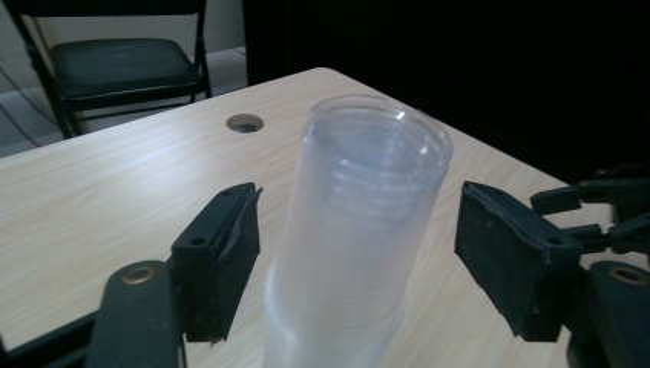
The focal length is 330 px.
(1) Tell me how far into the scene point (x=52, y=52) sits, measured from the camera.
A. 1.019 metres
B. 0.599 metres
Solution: A
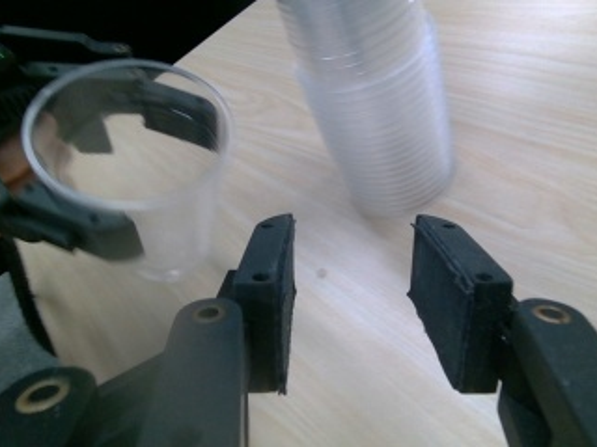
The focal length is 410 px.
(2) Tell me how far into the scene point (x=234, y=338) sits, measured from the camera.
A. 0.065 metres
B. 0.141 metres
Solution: A
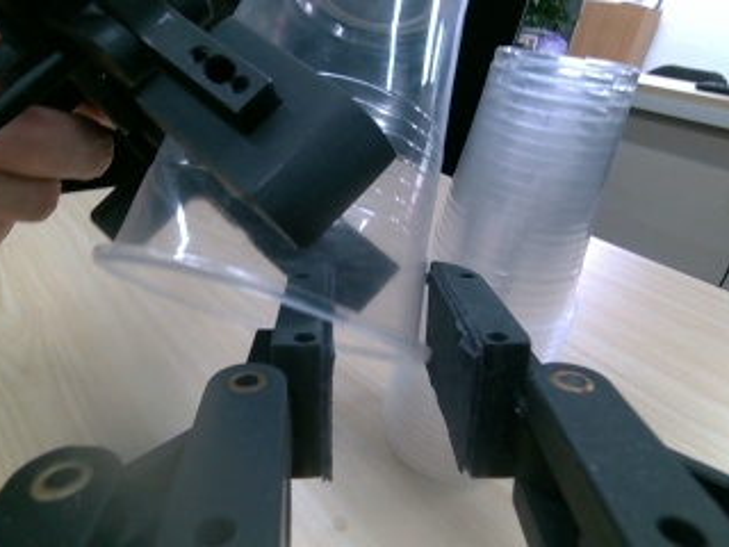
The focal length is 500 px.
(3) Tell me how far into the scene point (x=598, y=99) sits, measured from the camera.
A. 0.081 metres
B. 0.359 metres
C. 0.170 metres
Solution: C
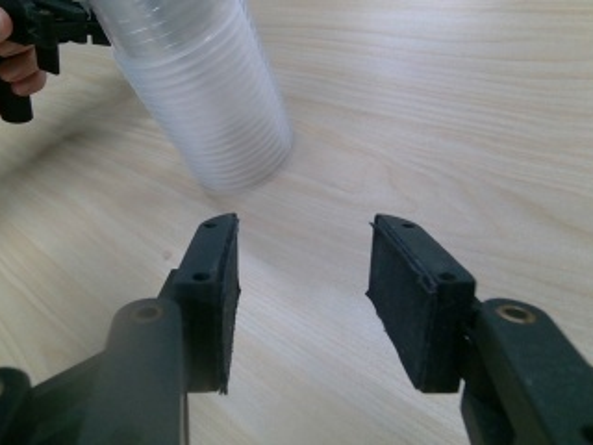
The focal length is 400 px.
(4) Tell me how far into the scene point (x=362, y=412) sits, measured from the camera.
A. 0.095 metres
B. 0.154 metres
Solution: B
